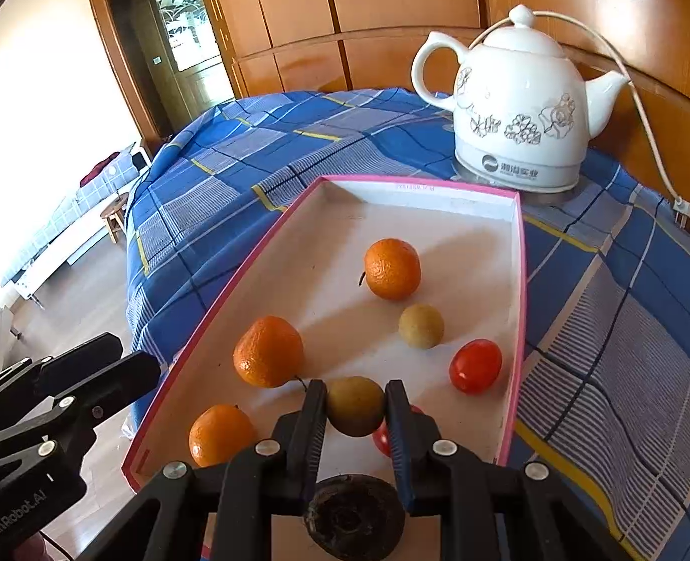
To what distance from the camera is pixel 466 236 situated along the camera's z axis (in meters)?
0.24

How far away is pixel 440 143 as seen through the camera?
358 mm

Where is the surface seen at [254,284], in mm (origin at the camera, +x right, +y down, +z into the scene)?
(-69, 3, 230)

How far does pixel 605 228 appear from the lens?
21.4cm

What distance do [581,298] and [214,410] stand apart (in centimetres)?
24.1

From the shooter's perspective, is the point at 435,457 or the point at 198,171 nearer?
the point at 435,457

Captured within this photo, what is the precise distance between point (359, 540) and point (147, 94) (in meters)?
4.04

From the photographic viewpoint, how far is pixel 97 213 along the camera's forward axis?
159.6 cm

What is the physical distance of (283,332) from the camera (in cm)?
16.5

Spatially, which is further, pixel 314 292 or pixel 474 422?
pixel 314 292

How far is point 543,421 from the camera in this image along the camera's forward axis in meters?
0.13

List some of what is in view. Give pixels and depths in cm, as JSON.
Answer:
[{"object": "small yellowish fruit", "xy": [420, 325], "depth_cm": 16.5}, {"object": "red tomato", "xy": [476, 366], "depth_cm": 14.1}, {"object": "brownish-yellow round fruit", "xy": [355, 406], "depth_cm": 10.4}, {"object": "pink-rimmed shallow box", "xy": [520, 268], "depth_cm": 17.1}, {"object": "dark round fruit", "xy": [354, 519], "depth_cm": 9.9}, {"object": "white ceramic kettle", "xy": [517, 107], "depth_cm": 20.4}]

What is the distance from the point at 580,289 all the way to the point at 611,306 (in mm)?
30

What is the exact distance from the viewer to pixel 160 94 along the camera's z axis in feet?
9.10

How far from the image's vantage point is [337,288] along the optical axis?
225 millimetres

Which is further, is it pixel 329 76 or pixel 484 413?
pixel 329 76

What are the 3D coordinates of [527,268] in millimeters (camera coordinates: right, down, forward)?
(138, -11, 205)

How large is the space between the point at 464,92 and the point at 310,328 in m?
0.26
